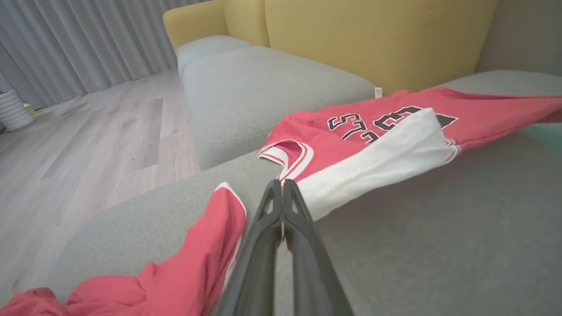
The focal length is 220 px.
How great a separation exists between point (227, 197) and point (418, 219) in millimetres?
213

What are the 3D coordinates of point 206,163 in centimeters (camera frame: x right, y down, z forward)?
(-19.2, -1.2, 54.9)

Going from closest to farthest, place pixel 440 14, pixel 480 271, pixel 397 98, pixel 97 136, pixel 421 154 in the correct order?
pixel 421 154 → pixel 480 271 → pixel 397 98 → pixel 440 14 → pixel 97 136

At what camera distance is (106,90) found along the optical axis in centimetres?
280.5

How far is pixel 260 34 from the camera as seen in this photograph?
148.3 cm

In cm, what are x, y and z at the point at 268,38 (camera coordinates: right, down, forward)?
(-7.9, -85.5, 140.0)

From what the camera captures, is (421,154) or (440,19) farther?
(440,19)

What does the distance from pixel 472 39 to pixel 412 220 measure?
2.231 ft

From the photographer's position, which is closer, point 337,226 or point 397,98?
point 337,226

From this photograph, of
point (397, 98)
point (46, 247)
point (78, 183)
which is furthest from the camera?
point (78, 183)

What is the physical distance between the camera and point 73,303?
200 mm

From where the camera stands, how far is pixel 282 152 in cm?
34.0

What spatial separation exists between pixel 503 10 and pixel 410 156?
0.82 meters

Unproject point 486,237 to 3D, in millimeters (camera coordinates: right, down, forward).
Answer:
(195, 66, 195)

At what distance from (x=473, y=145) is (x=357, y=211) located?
14.6cm

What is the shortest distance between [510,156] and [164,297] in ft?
1.38

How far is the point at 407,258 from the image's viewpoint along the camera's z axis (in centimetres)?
19.3

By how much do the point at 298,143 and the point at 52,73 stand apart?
393.8 cm

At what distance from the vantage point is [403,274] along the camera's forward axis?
18.4 cm

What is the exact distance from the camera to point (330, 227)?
0.23 meters

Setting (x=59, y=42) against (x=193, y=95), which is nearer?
(x=193, y=95)

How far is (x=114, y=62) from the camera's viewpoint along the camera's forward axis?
2827mm

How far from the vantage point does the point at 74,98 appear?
2.83m
